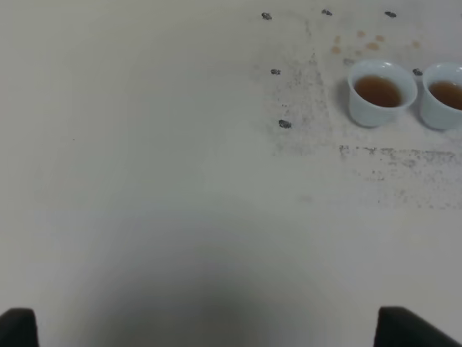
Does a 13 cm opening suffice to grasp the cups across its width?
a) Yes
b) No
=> a) Yes
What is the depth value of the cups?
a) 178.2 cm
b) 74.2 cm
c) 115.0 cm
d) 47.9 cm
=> d) 47.9 cm
